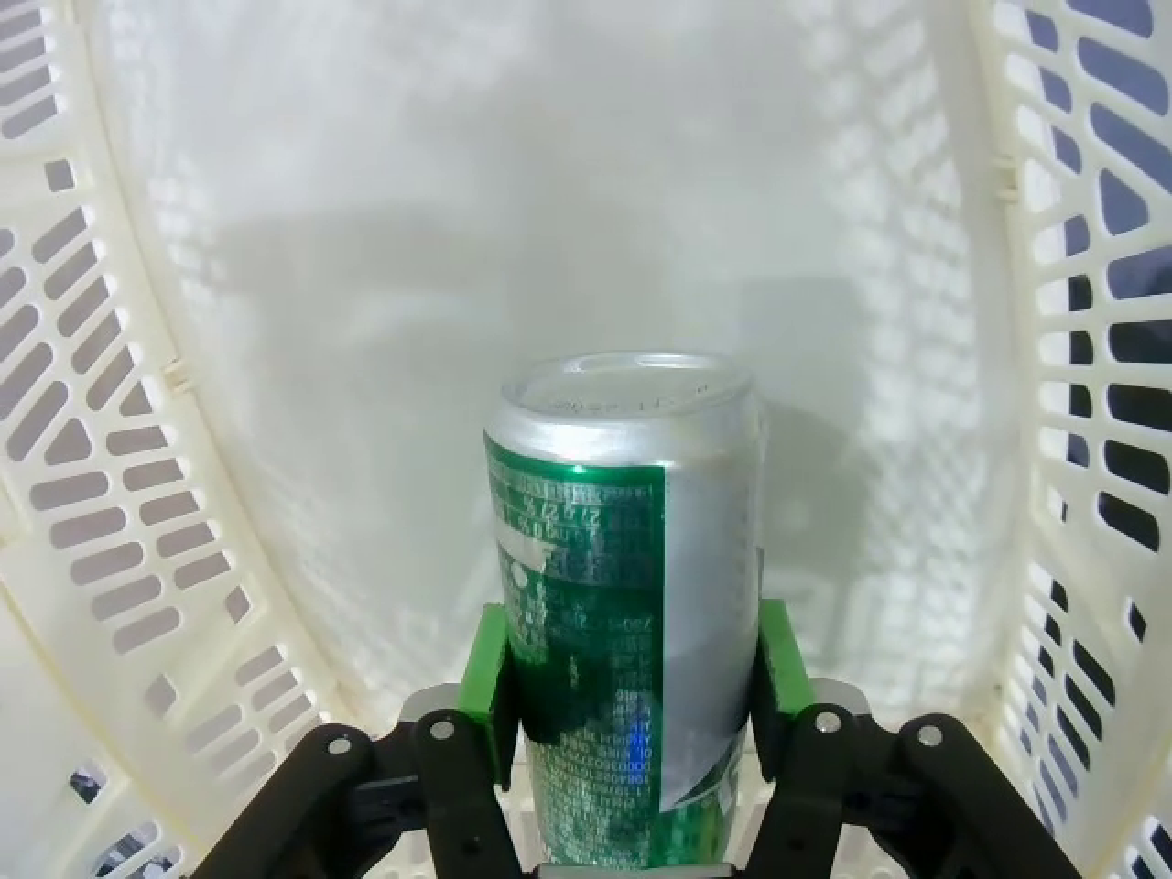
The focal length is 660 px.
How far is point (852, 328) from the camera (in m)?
0.147
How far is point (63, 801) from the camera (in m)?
0.111
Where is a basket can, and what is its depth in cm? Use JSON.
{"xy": [621, 585], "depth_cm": 10.2}
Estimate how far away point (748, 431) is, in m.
0.103
